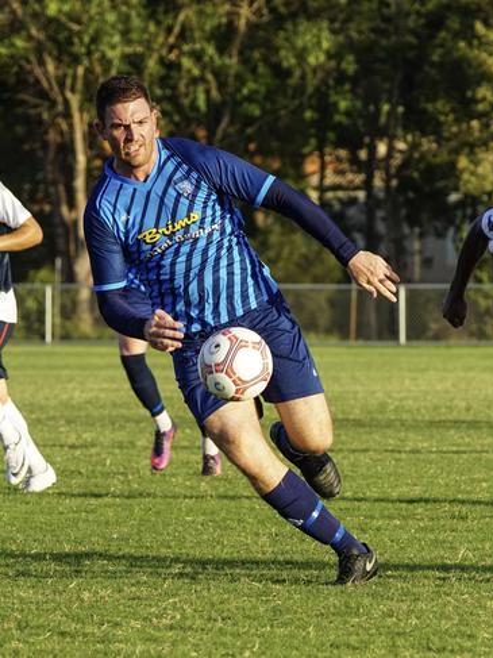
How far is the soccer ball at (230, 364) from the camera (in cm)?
1288.3
